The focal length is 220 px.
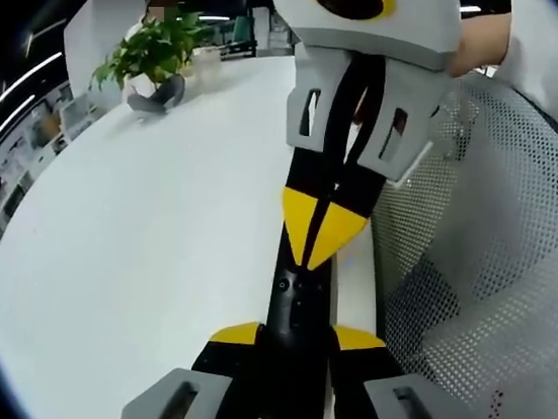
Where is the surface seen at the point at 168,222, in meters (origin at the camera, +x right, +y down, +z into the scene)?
(-0.113, 0.012, 0.197)

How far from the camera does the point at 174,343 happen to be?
0.117 meters

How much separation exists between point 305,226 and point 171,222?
0.145 meters

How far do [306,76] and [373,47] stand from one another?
0.132 ft

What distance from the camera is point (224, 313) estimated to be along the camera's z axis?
0.134 metres

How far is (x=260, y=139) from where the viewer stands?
29.7 cm

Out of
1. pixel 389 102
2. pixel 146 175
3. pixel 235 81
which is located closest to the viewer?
pixel 389 102

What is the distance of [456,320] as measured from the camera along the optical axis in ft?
0.353

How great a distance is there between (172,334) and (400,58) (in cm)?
21.4

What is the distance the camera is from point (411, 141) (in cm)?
8.4

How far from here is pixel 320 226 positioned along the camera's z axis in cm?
12.3

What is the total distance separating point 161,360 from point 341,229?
0.153 meters

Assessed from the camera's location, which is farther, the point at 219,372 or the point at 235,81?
the point at 235,81

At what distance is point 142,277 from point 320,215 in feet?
0.524

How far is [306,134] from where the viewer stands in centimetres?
11.1

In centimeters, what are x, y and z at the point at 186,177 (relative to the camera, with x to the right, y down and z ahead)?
(-11.5, -4.1, 24.7)

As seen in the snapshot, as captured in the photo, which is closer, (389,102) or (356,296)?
(389,102)

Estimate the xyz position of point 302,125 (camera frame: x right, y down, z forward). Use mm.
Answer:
(12, -46, 109)

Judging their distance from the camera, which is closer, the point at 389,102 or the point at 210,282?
the point at 389,102

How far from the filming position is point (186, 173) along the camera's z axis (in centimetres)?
25.2

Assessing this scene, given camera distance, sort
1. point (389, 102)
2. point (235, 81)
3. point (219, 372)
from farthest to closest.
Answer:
1. point (235, 81)
2. point (389, 102)
3. point (219, 372)

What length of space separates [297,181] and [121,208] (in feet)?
0.780

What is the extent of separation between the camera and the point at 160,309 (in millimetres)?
135
